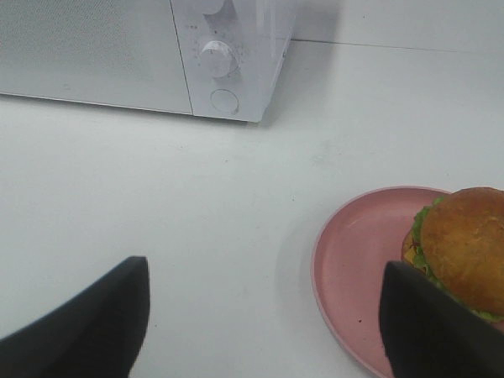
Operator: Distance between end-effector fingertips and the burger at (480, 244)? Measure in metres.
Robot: 0.246
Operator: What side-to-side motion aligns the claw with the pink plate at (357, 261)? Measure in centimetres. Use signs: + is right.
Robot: +9.0
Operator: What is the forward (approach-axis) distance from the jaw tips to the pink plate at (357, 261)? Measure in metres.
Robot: 0.248
